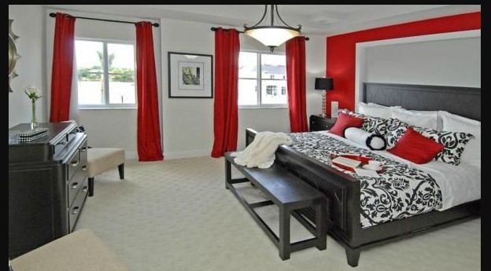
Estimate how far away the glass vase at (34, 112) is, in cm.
288.7
